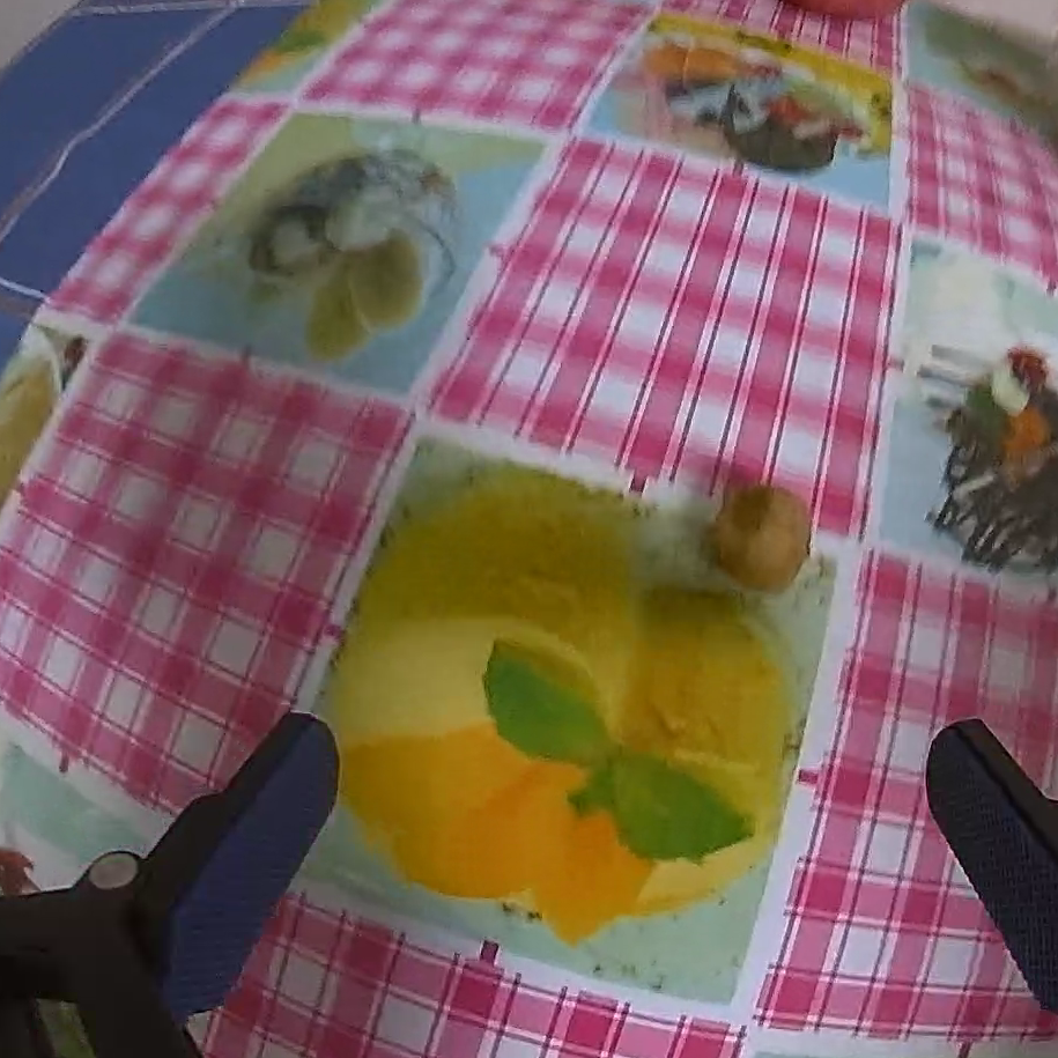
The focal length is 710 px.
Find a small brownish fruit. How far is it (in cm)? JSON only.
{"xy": [764, 529], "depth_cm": 15.2}
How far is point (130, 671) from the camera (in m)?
0.146
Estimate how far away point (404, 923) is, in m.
0.131
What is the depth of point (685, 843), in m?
0.143
